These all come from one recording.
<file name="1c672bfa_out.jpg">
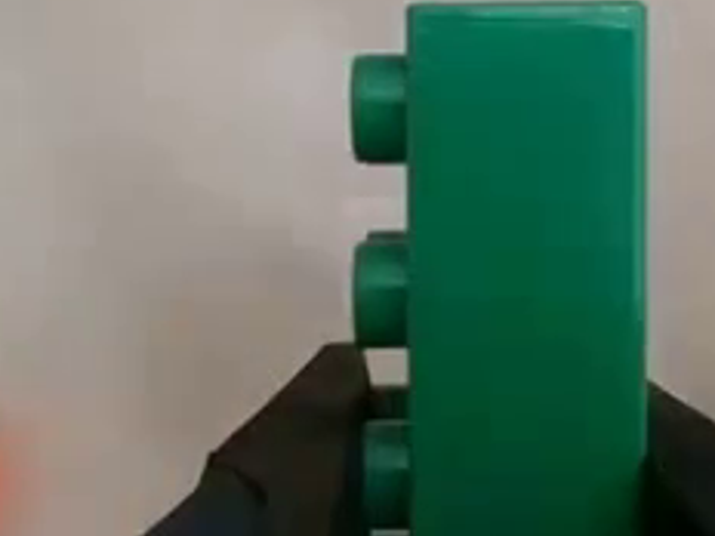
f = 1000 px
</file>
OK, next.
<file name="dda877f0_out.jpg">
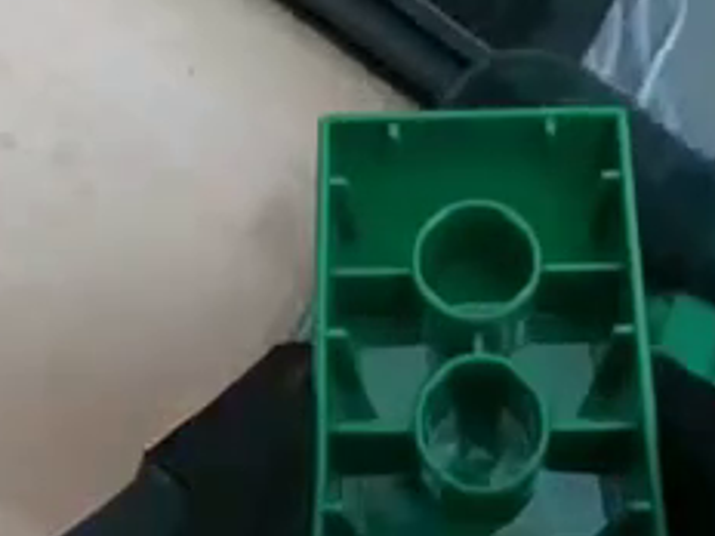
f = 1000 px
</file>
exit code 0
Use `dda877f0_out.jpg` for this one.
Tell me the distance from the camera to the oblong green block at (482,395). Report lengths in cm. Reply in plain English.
That's 8.3 centimeters.
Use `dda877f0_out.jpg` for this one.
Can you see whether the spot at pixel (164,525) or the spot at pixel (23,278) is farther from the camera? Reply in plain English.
The farther one is the spot at pixel (23,278).
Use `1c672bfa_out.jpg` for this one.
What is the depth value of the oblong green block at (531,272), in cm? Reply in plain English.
I'd say 7.4 centimeters.
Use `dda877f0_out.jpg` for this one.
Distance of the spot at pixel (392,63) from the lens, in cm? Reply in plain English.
Somewhere near 28.6 centimeters.
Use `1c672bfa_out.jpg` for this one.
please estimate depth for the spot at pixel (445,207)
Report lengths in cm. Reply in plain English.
7.4 centimeters or so.
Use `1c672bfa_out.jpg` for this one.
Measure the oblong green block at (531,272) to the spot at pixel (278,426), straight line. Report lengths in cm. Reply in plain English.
Estimated: 2.5 centimeters.
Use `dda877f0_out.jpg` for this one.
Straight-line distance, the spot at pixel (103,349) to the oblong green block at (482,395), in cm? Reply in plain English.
Estimated: 19.8 centimeters.
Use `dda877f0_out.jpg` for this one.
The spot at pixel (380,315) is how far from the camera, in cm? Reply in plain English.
It's roughly 9.0 centimeters from the lens.
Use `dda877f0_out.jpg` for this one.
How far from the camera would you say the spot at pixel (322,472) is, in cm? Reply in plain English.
The spot at pixel (322,472) sits about 8.2 centimeters away.
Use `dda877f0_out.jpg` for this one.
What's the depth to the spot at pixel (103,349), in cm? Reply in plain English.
Somewhere near 26.6 centimeters.
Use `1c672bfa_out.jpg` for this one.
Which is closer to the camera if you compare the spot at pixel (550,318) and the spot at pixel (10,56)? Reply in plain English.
I'd say the spot at pixel (550,318).
